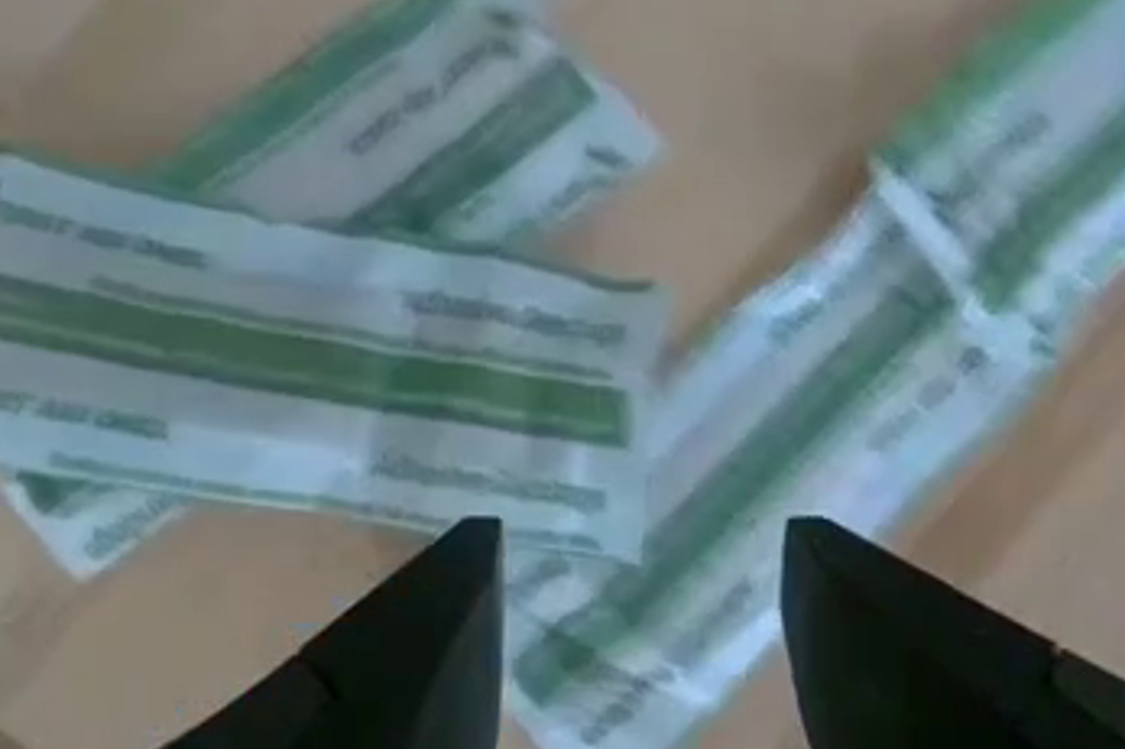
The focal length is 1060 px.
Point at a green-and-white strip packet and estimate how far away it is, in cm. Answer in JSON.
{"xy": [218, 355], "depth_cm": 12.2}
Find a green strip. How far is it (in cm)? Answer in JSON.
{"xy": [8, 309], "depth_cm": 11.7}
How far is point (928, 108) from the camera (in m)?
0.139
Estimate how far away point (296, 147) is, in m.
0.128
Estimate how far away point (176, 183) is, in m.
0.125
